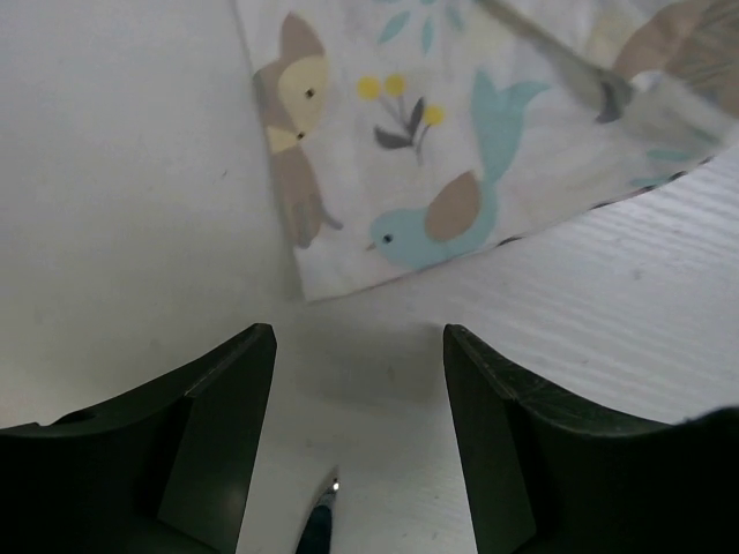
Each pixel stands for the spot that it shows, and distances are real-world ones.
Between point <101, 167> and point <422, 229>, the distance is 0.121 m.
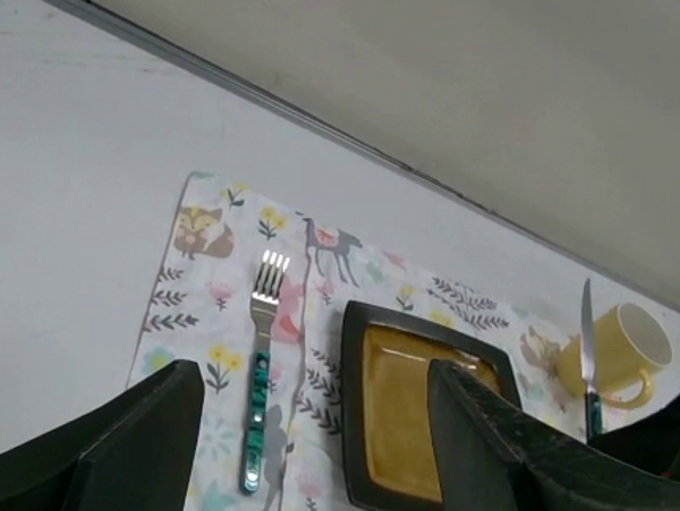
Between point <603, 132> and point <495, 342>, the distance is 0.303 m.
